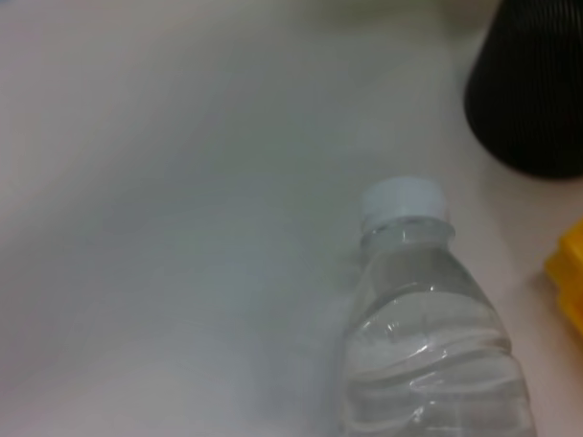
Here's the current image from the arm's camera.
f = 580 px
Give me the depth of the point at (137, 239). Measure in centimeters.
Roughly 26.8cm from the viewpoint.
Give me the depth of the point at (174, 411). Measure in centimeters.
Roughly 24.0cm from the viewpoint.
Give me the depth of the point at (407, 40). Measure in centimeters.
Roughly 30.3cm from the viewpoint.
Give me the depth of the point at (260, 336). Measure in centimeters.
Roughly 25.0cm from the viewpoint.
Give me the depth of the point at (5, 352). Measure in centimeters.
Roughly 25.2cm from the viewpoint.
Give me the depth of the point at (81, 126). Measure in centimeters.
Roughly 29.1cm from the viewpoint.
